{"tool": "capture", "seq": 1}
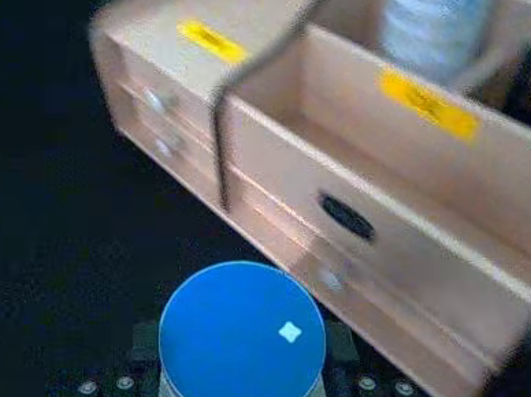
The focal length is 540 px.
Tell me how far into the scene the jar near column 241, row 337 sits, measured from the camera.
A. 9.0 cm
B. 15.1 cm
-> B
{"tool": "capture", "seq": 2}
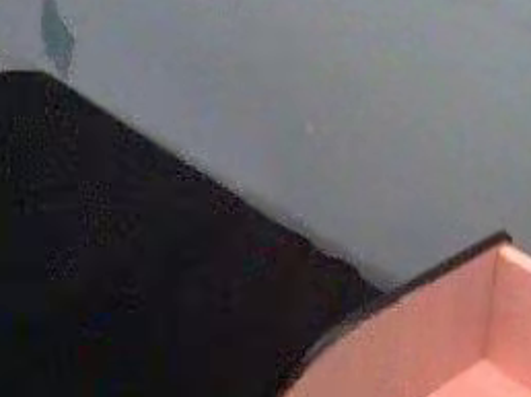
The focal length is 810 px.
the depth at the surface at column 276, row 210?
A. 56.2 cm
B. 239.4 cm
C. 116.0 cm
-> A
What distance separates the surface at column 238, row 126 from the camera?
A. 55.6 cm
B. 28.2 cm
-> A
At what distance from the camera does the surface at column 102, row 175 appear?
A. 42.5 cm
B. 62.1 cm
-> B
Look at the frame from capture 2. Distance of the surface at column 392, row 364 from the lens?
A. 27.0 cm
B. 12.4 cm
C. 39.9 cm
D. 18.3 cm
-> A
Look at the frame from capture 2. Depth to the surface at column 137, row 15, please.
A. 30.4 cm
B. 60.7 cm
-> B
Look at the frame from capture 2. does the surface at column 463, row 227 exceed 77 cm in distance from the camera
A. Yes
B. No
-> B
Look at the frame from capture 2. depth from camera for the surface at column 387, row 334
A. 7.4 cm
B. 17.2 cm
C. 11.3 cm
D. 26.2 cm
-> D
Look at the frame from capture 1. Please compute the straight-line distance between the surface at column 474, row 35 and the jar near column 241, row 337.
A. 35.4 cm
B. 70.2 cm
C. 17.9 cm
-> C
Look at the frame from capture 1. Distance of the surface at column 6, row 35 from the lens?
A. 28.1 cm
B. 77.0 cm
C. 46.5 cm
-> C
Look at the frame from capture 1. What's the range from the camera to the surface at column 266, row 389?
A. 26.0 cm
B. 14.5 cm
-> B
